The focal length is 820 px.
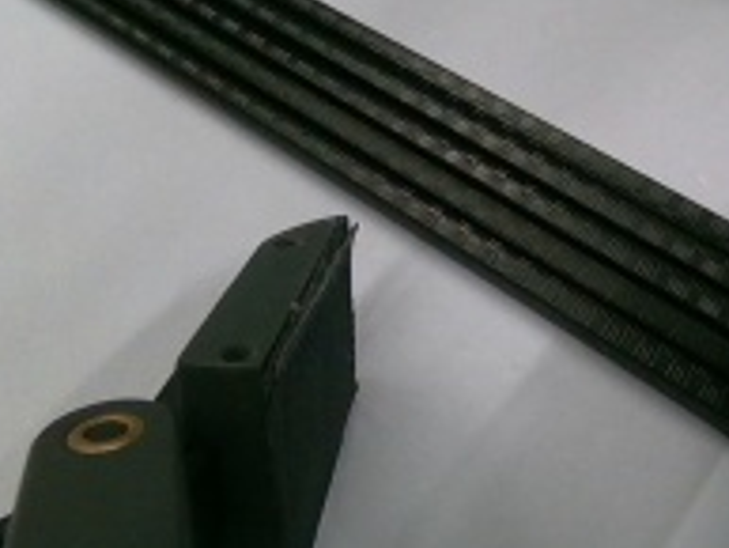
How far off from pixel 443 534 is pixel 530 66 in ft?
0.249

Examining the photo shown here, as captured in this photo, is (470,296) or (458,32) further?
(458,32)

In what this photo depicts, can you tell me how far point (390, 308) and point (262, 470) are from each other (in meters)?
0.048

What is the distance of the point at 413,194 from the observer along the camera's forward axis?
0.121 m

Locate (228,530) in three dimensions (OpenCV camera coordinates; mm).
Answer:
(-11, 22, 73)

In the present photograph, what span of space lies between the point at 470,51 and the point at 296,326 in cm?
7.6

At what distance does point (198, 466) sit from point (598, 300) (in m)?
0.062

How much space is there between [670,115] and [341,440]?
74 mm

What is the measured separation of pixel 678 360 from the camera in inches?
4.22

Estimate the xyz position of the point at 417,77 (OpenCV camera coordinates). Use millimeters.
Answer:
(9, -31, 128)

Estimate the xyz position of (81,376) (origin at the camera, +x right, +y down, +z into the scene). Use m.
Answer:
(-0.036, 0.013, 0.113)

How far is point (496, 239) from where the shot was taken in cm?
11.7

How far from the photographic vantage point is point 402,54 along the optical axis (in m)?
0.129

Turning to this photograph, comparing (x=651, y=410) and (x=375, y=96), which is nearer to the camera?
(x=651, y=410)

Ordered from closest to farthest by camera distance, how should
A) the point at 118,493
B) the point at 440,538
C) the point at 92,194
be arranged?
1. the point at 118,493
2. the point at 440,538
3. the point at 92,194

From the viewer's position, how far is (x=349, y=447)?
10.8 cm

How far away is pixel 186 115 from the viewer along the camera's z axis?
0.130m

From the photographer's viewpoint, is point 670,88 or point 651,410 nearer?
point 651,410

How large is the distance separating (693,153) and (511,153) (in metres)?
0.031

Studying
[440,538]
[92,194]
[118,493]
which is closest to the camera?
[118,493]

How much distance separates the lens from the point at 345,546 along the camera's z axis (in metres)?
0.103

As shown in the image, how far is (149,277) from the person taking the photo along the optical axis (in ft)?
0.390

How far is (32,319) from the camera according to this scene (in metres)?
0.117
